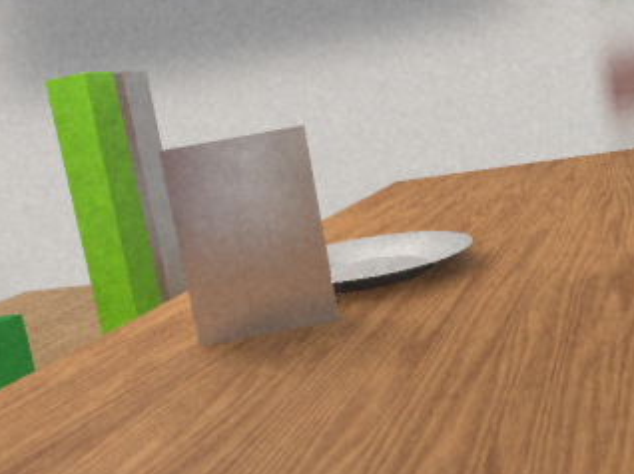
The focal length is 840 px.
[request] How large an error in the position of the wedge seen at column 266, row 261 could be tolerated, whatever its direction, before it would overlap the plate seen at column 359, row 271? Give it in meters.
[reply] 0.031
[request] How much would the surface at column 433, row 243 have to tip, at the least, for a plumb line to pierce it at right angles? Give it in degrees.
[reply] 20
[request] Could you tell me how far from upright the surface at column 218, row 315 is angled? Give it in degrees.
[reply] 0
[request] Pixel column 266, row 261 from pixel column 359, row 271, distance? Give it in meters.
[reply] 0.184
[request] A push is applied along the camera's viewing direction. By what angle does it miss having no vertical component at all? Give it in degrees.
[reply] 8
